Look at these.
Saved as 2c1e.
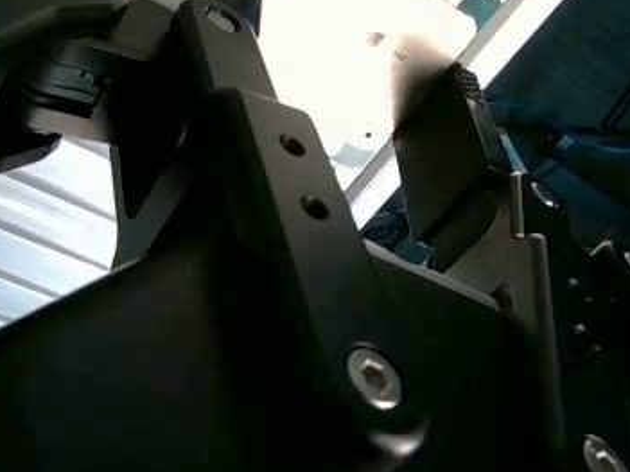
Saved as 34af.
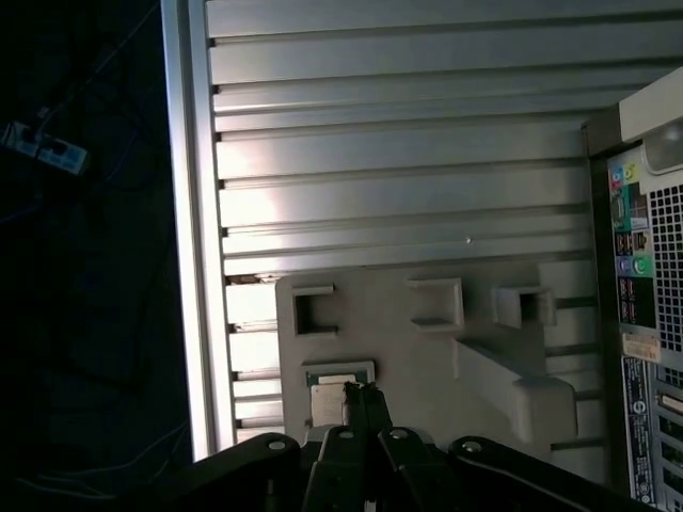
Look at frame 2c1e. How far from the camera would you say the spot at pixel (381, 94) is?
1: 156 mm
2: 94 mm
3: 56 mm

1

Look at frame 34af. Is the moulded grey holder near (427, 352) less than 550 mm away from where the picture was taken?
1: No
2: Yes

2

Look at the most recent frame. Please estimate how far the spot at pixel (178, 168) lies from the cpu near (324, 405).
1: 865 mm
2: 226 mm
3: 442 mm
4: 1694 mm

2

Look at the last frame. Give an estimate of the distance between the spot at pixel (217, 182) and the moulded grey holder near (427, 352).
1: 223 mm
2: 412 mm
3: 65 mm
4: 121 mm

1

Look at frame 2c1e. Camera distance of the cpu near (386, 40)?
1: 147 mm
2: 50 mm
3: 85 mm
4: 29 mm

1

